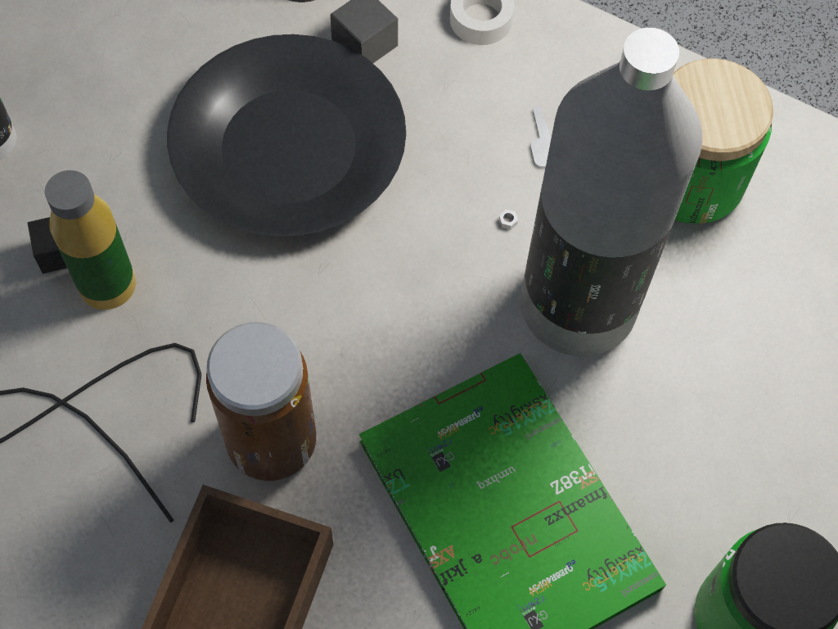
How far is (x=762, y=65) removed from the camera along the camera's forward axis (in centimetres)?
193.3

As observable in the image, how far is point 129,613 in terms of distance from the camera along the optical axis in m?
0.907

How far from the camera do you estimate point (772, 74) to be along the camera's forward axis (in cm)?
192.6

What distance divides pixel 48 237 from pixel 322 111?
0.775 feet

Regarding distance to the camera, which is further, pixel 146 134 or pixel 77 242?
pixel 146 134

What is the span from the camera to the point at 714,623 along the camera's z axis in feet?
2.831

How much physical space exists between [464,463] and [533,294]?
5.07 inches

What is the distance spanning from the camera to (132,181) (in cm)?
105.1

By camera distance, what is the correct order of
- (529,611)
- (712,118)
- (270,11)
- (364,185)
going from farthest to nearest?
(270,11), (364,185), (712,118), (529,611)

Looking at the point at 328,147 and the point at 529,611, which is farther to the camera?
the point at 328,147

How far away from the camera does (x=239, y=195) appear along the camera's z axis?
103.9 centimetres

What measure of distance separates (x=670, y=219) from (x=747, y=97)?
0.180m

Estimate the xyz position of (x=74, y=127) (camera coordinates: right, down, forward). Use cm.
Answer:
(-27.2, -14.8, 107.1)

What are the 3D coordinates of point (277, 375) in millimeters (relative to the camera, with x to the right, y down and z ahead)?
(-87, 38, 835)

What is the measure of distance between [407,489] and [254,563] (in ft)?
0.378

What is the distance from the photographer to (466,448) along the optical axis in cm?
94.6

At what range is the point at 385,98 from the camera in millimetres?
1064
